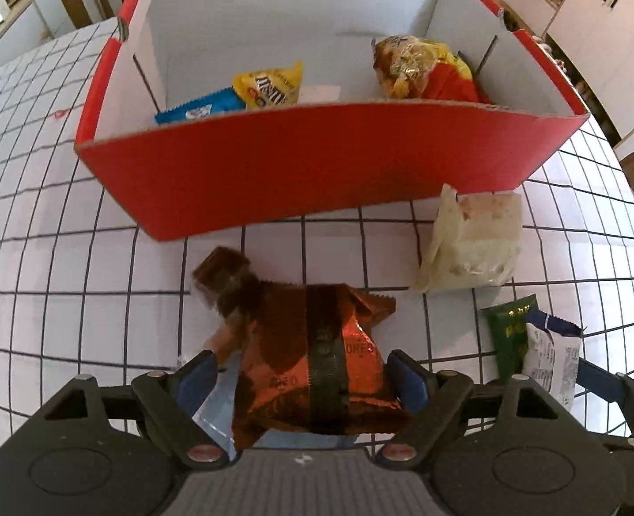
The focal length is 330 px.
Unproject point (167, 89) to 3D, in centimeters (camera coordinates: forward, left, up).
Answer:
(24.4, 12.9, 15.0)

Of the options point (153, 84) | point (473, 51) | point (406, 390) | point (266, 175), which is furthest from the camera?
point (473, 51)

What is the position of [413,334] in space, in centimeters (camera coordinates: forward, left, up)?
(19.5, -6.0, -4.6)

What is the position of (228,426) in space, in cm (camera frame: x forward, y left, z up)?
(15.9, 4.8, -9.2)

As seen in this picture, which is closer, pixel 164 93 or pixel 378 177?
pixel 378 177

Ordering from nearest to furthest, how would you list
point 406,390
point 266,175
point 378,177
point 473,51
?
point 406,390
point 266,175
point 378,177
point 473,51

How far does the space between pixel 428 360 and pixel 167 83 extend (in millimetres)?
304

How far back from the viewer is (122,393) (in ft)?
0.253

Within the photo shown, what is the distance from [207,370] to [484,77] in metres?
0.293

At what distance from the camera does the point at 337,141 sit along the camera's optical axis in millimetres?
136

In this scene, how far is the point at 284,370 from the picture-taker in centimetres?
12.1

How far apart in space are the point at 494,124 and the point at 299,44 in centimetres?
22.3

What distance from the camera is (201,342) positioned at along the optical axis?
0.183 m

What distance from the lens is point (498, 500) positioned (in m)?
0.039

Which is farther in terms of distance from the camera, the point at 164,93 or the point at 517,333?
the point at 164,93

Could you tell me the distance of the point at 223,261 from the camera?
0.174m

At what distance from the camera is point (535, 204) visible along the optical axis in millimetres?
238

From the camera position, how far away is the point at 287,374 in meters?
0.120

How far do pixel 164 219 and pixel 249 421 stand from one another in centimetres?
11.8

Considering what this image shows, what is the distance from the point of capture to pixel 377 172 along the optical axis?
0.562 feet

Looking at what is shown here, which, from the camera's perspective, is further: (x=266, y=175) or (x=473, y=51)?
(x=473, y=51)

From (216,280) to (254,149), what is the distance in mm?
74

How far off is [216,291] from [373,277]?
0.314ft
